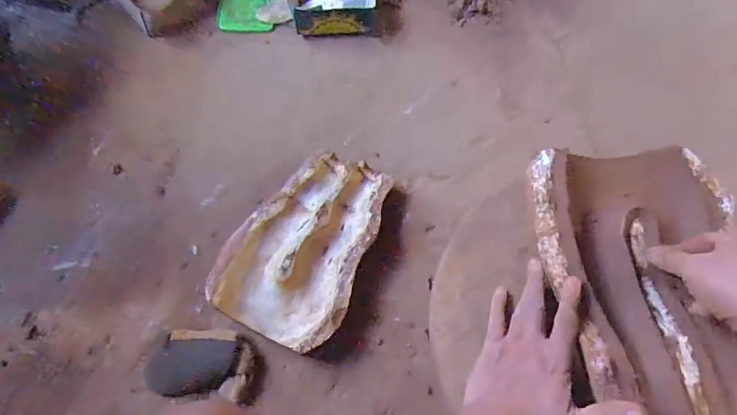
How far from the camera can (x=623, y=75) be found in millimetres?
983

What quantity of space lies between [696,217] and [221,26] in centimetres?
99.7

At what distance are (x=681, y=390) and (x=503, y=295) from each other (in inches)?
7.03

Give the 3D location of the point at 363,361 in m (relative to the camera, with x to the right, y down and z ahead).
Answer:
(-0.007, 0.255, 0.711)

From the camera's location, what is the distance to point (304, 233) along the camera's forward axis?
0.737 metres

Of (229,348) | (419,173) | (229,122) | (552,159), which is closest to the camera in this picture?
(552,159)

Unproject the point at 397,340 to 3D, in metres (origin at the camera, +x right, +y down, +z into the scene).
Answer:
(0.050, 0.226, 0.729)

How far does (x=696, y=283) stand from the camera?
36.4cm

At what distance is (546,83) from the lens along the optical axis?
0.999 meters

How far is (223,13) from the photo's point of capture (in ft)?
3.320

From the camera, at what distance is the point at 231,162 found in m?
0.926

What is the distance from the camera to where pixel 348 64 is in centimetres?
102.4

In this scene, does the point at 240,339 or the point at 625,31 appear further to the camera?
the point at 625,31

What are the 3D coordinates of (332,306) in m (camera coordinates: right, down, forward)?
(-0.056, 0.157, 0.682)

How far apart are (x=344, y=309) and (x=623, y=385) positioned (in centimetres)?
41.1

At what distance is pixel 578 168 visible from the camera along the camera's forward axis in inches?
19.72

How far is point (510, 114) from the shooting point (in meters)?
0.962

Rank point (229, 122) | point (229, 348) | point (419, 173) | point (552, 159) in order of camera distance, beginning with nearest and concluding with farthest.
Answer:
point (552, 159)
point (229, 348)
point (419, 173)
point (229, 122)

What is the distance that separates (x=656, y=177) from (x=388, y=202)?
1.379 ft

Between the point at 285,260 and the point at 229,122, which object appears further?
the point at 229,122

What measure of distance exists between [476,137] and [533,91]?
0.205m

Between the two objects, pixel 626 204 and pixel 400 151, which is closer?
pixel 626 204

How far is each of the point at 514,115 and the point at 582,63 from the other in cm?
23.2
